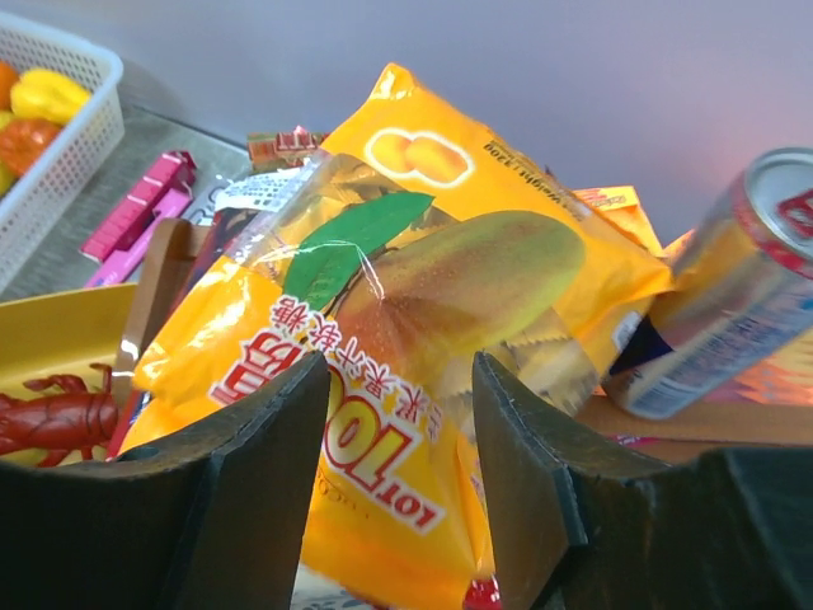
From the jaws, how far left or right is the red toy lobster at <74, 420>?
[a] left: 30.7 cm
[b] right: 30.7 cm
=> a
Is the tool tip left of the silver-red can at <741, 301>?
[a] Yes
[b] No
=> a
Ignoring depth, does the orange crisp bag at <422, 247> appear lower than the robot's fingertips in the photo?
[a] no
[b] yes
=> a
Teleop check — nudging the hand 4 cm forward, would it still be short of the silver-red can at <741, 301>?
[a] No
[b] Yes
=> a
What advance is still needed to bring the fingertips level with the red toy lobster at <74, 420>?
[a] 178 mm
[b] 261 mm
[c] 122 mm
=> c
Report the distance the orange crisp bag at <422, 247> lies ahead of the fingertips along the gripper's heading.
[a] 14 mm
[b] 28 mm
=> b
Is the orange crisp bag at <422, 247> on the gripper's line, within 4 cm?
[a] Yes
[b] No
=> a
